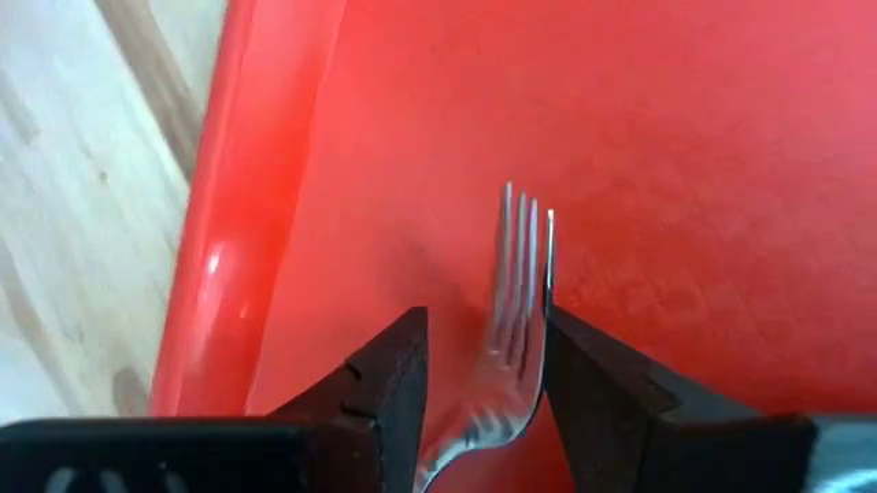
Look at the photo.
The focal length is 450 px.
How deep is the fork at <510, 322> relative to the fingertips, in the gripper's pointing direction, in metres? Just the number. 0.008
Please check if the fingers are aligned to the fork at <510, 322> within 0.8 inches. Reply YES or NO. YES
